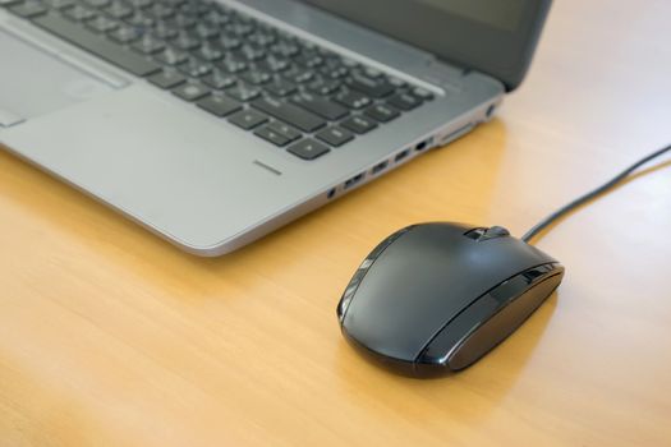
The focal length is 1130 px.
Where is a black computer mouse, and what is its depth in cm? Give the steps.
Position in the image: (442, 295)
Endpoints: (340, 323), (557, 262)
Size in pixels = sqrt((557 - 340)^2 + (323 - 262)^2) = 225 px
True size ≈ 9.6 cm
Distance = focal length * true size / size in pixels = 1130 * 9.6 / 225 = 48.2 cm
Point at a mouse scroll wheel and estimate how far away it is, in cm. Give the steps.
Position in the image: (487, 233)
Endpoints: (465, 235), (509, 231)
Size in pixels = sqrt((509 - 465)^2 + (235 - 231)^2) = 44 px
True size ≈ 2.0 cm
Distance = focal length * true size / size in pixels = 1130 * 2.0 / 44 = 51.4 cm
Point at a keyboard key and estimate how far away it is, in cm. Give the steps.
Position in the image: (97, 45)
Endpoints: (37, 18), (157, 70)
Size in pixels = sqrt((157 - 37)^2 + (70 - 18)^2) = 131 px
True size ≈ 7.8 cm
Distance = focal length * true size / size in pixels = 1130 * 7.8 / 131 = 67.3 cm
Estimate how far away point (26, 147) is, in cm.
57.6
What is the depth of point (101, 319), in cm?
49.9
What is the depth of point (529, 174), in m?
0.628
